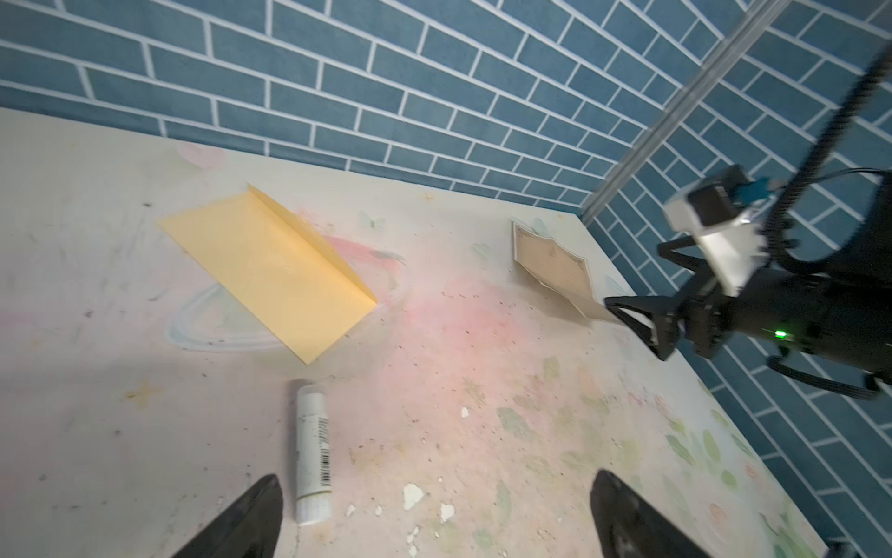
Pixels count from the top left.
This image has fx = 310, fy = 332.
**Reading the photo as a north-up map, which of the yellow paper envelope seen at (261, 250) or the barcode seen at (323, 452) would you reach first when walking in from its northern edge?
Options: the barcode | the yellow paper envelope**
the yellow paper envelope

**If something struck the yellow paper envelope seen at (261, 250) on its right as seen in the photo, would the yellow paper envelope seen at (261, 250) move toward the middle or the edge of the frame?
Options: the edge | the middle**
the edge

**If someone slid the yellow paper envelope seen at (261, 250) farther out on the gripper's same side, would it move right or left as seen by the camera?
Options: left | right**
left

